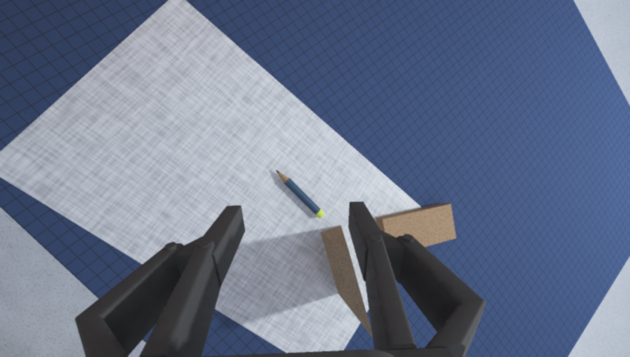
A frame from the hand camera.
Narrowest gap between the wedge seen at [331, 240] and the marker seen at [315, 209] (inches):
0.9
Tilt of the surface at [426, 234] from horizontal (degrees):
0
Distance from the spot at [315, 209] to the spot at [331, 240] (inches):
2.2
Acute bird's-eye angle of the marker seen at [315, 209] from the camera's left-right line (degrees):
44
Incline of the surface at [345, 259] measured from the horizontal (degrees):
90
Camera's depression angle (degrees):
75
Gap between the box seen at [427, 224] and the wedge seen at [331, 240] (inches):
2.1
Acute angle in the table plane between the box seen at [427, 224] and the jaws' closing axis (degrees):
7
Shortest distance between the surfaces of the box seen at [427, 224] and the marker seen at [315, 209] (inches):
3.6
